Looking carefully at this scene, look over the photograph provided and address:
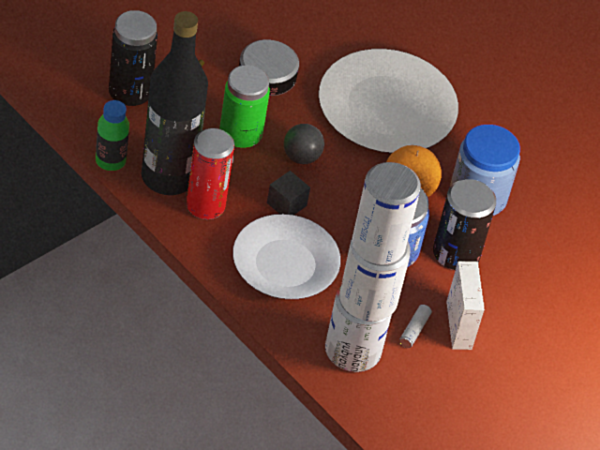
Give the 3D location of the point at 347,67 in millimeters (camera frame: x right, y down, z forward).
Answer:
(69, -229, 3141)

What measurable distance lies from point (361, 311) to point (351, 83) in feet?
1.717

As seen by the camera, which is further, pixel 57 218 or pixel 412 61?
pixel 57 218

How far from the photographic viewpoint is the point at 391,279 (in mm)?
2662

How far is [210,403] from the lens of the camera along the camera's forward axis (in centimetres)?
376.2

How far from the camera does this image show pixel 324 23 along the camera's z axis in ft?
10.530

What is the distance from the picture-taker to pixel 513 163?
9.631 ft

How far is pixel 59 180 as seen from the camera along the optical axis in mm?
3794

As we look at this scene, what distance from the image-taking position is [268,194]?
2959mm

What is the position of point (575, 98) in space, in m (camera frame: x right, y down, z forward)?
(0.402, -0.184, 3.173)

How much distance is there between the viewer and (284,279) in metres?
2.887

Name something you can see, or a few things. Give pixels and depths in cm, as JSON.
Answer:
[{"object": "battery", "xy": [415, 326], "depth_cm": 284.6}, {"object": "can", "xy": [210, 173], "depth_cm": 286.5}]

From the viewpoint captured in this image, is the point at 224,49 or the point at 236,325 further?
the point at 224,49

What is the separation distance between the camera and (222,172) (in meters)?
2.870

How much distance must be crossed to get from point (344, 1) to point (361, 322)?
0.691 metres

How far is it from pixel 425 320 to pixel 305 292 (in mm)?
162

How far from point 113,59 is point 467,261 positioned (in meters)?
0.562

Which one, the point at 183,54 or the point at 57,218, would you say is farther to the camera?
the point at 57,218
